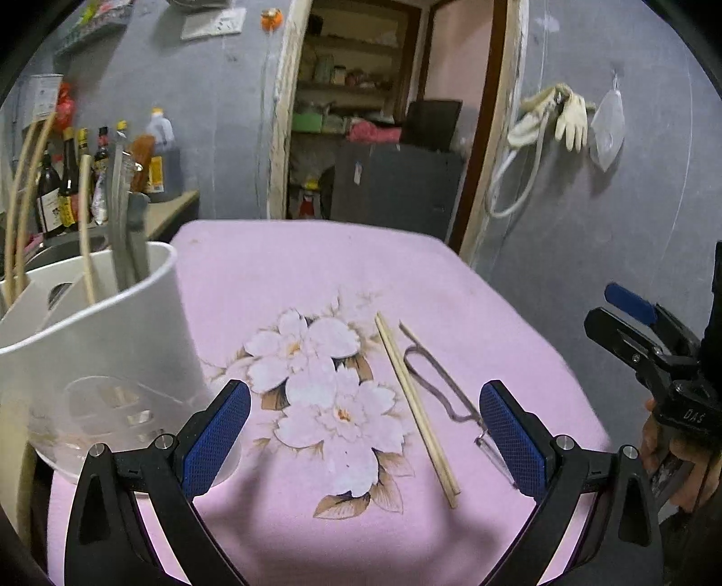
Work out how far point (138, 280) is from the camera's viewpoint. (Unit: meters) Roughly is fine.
0.10 m
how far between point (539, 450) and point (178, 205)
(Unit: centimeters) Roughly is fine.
71 cm
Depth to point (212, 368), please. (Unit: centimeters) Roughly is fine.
19 cm
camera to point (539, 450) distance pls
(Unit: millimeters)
59 mm
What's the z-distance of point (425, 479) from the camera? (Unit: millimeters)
148 mm
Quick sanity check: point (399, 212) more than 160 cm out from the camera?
no
